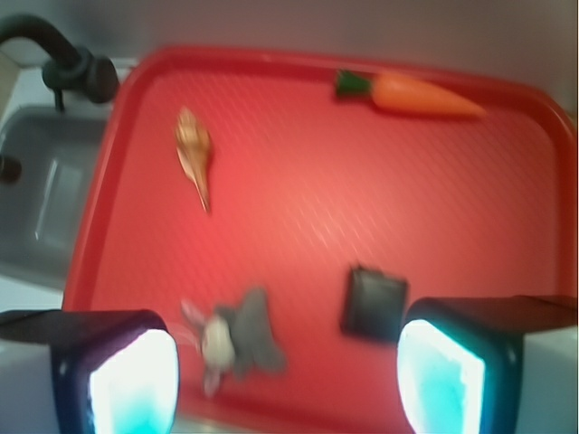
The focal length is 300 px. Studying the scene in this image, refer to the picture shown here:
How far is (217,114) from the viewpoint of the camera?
27.2cm

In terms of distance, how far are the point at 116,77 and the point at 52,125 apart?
9.0 cm

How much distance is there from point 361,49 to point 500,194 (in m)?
0.169

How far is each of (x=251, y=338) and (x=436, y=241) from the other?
0.163m

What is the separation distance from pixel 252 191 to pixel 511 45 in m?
0.238

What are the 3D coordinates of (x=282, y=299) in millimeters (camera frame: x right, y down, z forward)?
(6, 63, 239)

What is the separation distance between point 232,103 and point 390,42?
0.470 feet

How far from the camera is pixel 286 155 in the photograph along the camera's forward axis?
259 millimetres

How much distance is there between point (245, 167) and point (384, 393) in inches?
8.39

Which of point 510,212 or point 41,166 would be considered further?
point 41,166

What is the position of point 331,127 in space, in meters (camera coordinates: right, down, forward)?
(0.049, -0.083, 0.260)

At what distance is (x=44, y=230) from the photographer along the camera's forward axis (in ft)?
0.941

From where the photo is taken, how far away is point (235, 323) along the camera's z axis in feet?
0.693

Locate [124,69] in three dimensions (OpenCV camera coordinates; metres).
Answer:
(-0.155, -0.157, 0.295)

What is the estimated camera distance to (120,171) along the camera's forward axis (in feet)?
0.889

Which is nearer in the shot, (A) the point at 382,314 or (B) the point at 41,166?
(A) the point at 382,314

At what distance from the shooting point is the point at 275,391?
0.228 meters

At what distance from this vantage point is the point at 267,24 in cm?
24.1

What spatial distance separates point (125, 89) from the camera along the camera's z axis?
10.57 inches

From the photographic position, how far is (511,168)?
0.785ft
